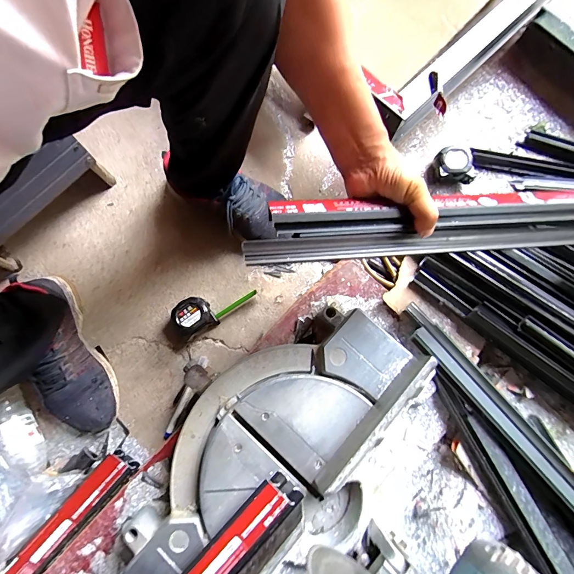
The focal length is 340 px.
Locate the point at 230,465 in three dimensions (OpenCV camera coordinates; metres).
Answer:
(-0.078, 0.247, 0.469)

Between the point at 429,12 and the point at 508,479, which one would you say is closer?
the point at 508,479

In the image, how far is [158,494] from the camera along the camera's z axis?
521 mm

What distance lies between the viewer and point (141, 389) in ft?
1.951

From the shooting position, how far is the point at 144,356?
0.608 m

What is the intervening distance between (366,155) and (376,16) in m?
0.643

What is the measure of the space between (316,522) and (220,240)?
478 millimetres

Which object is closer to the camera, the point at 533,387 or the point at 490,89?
the point at 533,387

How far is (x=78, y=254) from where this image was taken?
2.116 feet

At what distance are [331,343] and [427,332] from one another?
171mm

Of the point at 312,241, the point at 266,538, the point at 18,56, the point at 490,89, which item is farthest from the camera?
the point at 490,89

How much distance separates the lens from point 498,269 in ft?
1.900

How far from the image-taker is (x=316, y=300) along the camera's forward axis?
23.42 inches

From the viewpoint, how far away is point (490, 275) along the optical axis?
58.0 cm

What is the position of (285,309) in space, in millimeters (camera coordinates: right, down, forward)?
(-4, 41, 620)

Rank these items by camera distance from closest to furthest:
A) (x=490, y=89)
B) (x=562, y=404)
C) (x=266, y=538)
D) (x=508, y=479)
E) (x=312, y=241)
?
(x=312, y=241) → (x=266, y=538) → (x=508, y=479) → (x=562, y=404) → (x=490, y=89)

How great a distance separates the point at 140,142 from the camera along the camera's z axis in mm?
691

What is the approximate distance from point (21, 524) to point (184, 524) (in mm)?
229

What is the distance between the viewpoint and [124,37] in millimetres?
218

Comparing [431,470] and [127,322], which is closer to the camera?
[431,470]

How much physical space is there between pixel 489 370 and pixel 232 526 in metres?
0.480

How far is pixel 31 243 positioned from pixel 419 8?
0.964 m

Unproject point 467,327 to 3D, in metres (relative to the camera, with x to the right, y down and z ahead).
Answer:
(0.310, 0.070, 0.581)
